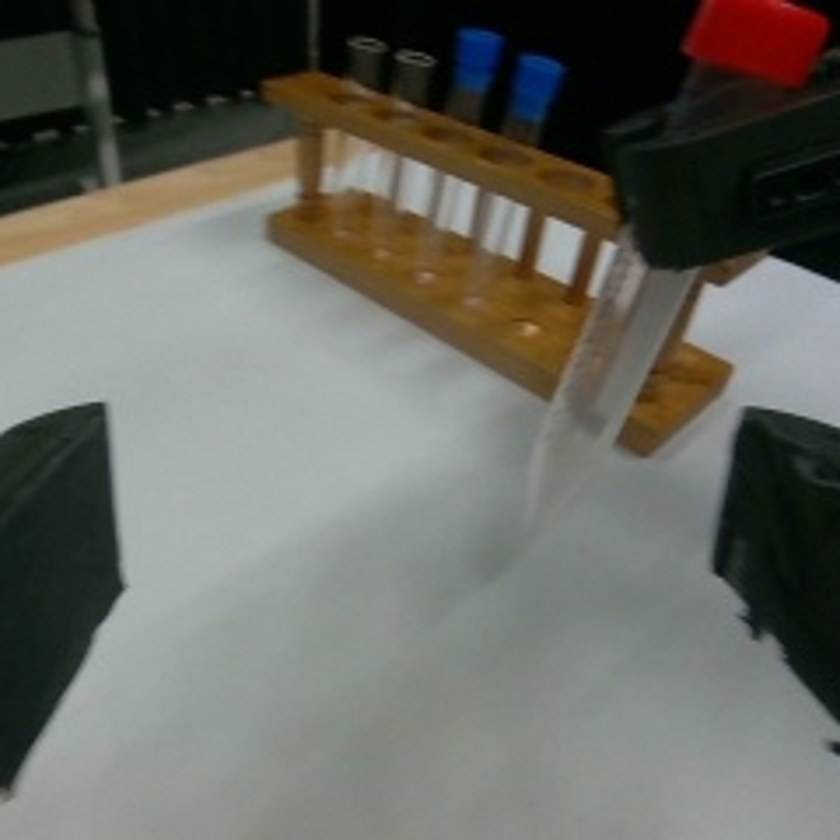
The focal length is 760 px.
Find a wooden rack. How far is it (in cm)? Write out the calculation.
Pixel: (512, 327)
Edges: (387, 304), (454, 124)
Apparent size = sqrt((454 - 387)^2 + (304 - 124)^2) = 192 px
Physical size ≈ 8.8 cm
Distance = focal length * physical size / apparent size = 760 * 8.8 / 192 = 34.8 cm
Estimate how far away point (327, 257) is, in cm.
39.6
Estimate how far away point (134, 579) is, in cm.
24.4
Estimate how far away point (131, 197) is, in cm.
50.7
